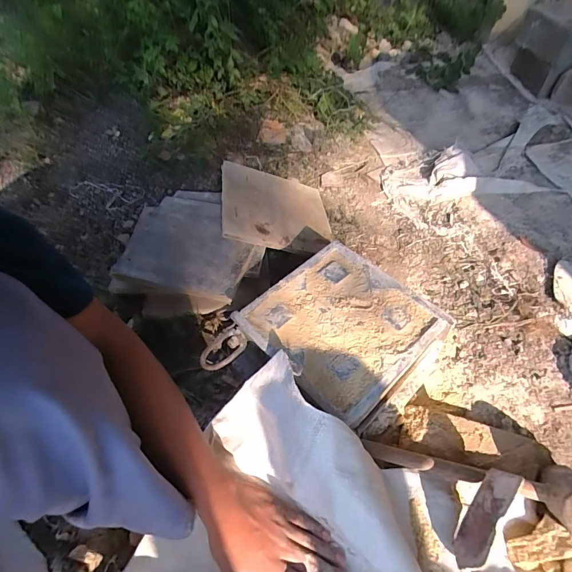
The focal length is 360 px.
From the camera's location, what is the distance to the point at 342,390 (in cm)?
46.5

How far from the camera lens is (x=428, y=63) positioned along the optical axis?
140.0cm

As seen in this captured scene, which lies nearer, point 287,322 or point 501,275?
point 287,322

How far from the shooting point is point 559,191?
890 mm

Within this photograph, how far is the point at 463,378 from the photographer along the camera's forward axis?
0.60 meters

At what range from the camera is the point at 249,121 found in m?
1.04

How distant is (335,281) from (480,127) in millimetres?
873

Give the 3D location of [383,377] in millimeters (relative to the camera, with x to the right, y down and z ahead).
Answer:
(127, 119, 469)

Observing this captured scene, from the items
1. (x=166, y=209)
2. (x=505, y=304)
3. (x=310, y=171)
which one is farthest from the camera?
(x=310, y=171)

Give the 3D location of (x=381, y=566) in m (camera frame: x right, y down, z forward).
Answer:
(0.104, 0.305, 0.391)

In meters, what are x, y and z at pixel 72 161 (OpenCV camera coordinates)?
(-0.594, -0.346, 1.000)

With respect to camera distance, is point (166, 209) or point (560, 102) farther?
point (560, 102)

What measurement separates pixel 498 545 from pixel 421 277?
45.4cm

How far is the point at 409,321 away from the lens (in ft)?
1.72

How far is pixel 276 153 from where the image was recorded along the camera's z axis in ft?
3.36

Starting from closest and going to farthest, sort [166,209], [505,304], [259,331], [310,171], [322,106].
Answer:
1. [259,331]
2. [505,304]
3. [166,209]
4. [310,171]
5. [322,106]

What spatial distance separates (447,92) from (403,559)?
1.37m

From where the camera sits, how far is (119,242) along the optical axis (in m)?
0.83

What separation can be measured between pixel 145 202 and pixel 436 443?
815 mm

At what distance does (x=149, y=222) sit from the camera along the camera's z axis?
0.79 metres

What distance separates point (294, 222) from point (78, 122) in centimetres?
80.8

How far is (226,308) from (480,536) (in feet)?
1.66

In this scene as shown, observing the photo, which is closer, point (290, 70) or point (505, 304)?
point (505, 304)
